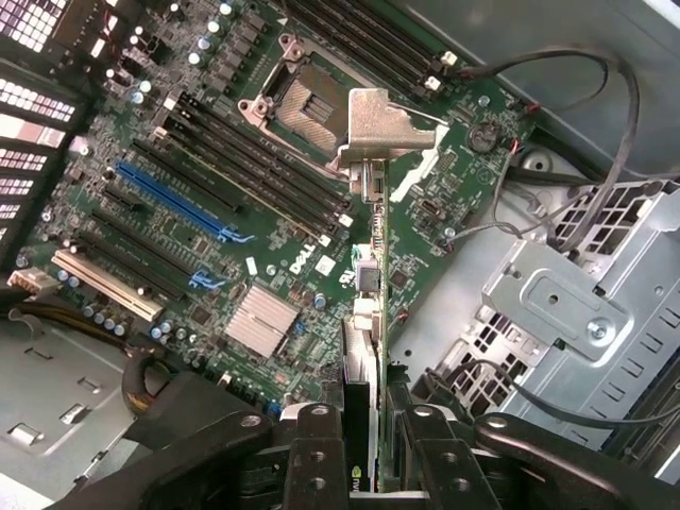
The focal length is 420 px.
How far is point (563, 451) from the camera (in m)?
0.089
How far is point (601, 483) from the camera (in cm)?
7.8
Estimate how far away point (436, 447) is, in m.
0.089
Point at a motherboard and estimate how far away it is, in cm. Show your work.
Pixel: (204, 227)
Opposite edges: (104, 84), (437, 278)
Apparent span = √((437 - 104)² + (278 - 84)²) = 385 px
Actual span ≈ 29.0 cm
Depth = focal length × actual span / apparent span = 420 × 29.0 / 385 = 31.6 cm
